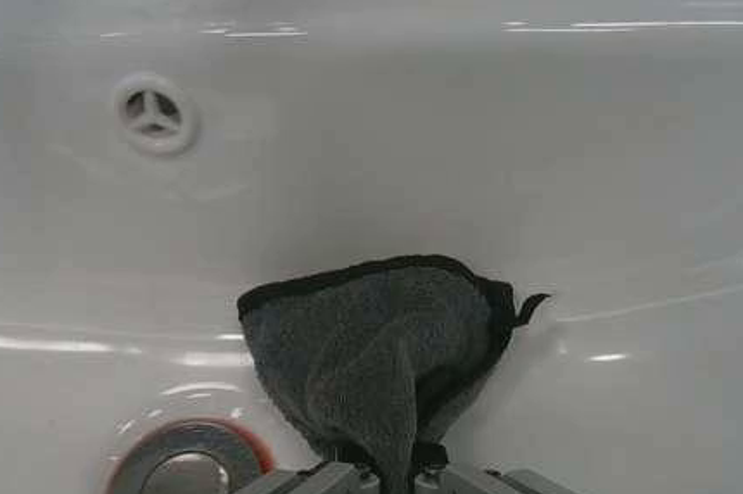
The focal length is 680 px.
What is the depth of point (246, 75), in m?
0.202
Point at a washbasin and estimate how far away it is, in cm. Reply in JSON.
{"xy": [633, 101], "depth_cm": 19.0}
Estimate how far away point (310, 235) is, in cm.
23.6
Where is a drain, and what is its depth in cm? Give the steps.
Pixel: (158, 118)
Opposite edges: (116, 114), (196, 114)
Apparent size = 196 - 116 = 80 px
Physical size ≈ 2.6 cm
Distance = focal length * physical size / apparent size = 680 * 2.6 / 80 = 22.1 cm
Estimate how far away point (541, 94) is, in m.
0.194
